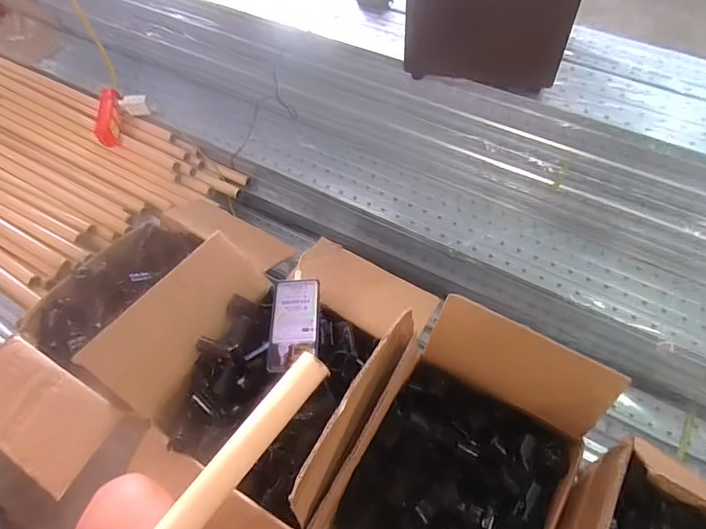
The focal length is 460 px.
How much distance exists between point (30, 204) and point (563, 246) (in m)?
1.28

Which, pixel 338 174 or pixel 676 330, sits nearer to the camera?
pixel 676 330

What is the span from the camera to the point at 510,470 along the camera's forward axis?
676mm

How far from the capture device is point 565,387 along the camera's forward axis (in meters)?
0.63

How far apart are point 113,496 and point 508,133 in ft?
2.79

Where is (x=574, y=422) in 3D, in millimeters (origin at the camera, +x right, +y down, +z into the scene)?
(317, 226, 655)

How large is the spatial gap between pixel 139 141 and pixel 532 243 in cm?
96.7

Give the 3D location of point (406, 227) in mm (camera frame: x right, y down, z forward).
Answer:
(116, -80, 986)

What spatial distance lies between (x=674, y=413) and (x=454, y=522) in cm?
56.1

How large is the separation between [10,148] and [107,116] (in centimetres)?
36.4

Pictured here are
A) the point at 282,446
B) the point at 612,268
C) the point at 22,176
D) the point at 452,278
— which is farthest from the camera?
the point at 22,176

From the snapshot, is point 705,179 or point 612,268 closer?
point 705,179

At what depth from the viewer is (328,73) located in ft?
3.40

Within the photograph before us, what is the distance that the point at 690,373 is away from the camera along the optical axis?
881 millimetres

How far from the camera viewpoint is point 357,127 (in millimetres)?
1106

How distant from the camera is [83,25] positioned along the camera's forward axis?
1.33 metres

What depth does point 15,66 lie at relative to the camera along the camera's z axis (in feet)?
4.41

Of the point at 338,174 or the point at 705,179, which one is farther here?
the point at 338,174

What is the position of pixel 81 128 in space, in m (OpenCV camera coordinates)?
(-0.766, -0.384, 1.293)

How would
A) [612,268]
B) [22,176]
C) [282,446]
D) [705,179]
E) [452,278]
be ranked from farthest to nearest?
1. [22,176]
2. [452,278]
3. [612,268]
4. [705,179]
5. [282,446]

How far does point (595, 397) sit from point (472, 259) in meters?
0.39

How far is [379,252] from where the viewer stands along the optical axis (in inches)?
42.90

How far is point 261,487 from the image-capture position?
0.64 meters
